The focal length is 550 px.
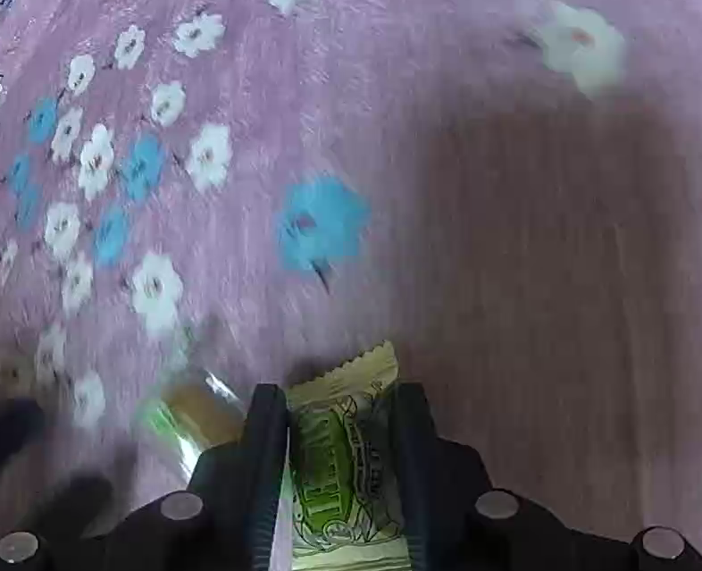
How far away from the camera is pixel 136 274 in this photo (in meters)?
0.17

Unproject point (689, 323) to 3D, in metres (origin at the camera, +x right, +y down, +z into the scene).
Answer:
(0.077, 0.010, 0.108)

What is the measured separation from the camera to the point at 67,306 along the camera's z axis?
0.619 ft

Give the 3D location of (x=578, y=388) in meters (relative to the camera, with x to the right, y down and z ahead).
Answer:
(0.052, 0.024, 0.117)

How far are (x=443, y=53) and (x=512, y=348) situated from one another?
79 millimetres

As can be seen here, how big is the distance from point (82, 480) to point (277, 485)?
3.43 inches

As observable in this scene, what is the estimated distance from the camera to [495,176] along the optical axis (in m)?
0.13

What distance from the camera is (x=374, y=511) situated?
0.11m

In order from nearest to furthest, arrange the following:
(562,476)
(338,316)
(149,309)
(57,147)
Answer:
1. (562,476)
2. (338,316)
3. (149,309)
4. (57,147)

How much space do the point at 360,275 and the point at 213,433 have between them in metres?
0.06

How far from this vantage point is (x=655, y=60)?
0.374 ft

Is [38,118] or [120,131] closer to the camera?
[120,131]

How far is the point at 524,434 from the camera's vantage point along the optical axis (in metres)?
0.12

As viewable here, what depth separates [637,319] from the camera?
113 mm

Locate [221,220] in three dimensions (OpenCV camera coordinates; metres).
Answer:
(-0.039, -0.019, 0.161)

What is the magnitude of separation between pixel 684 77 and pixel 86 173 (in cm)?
20.3

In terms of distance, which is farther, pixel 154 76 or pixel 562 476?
pixel 154 76

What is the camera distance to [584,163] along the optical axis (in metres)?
0.12

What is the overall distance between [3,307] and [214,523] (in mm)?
186

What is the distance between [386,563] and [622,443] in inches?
2.32

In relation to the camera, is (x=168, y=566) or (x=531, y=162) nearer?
(x=168, y=566)

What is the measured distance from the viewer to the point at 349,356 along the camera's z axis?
14.0 centimetres

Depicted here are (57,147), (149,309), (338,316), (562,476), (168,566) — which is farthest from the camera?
(57,147)
